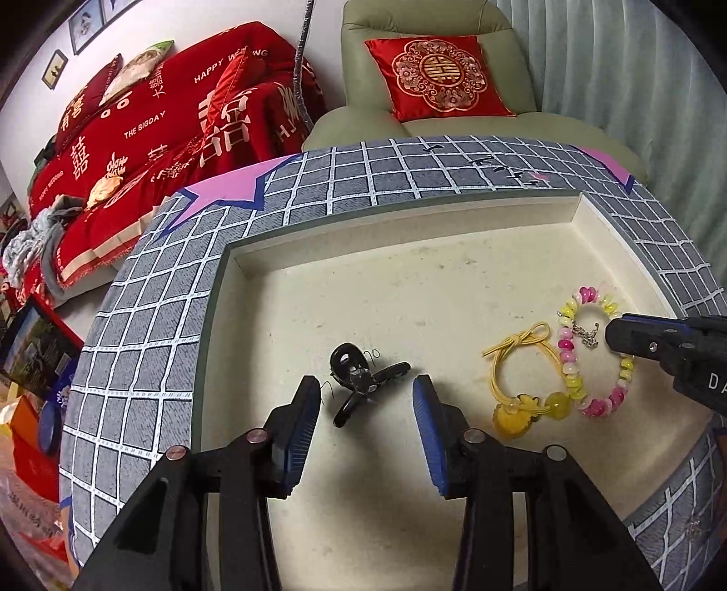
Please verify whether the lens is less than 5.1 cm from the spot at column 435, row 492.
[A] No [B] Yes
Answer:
A
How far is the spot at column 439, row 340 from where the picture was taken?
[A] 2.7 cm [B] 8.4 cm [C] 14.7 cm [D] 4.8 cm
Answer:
C
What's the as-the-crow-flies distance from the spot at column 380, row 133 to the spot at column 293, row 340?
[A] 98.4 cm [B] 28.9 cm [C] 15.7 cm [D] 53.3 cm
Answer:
D
